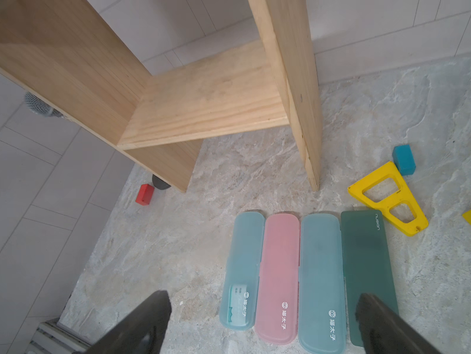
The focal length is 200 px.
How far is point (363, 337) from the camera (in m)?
0.090
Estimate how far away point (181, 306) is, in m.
0.452
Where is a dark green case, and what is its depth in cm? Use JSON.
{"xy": [368, 273], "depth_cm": 32.7}
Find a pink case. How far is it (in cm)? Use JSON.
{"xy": [277, 301], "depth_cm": 37.9}
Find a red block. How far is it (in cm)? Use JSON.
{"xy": [146, 191], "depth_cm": 63.0}
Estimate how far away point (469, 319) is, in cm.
27.5
